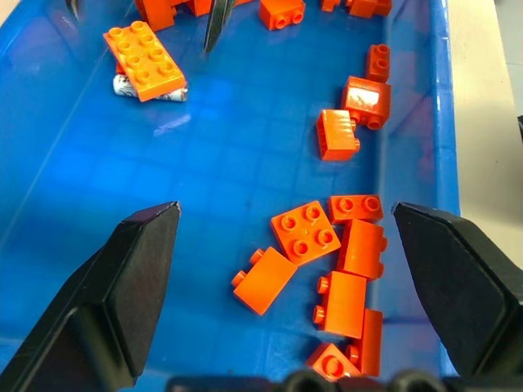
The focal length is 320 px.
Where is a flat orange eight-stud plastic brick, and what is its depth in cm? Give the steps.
Location: (145, 62)
Endpoints: (124, 72), (164, 48)
Span in the image = sqrt((164 - 124)**2 + (72 - 48)**2) = 47 px
Real span ~ 2.9 cm
Distance = focal length * real span / span in the image = 320 * 2.9 / 47 = 19.7 cm
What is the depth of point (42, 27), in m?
0.17
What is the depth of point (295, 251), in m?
0.17
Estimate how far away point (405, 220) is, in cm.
9.3
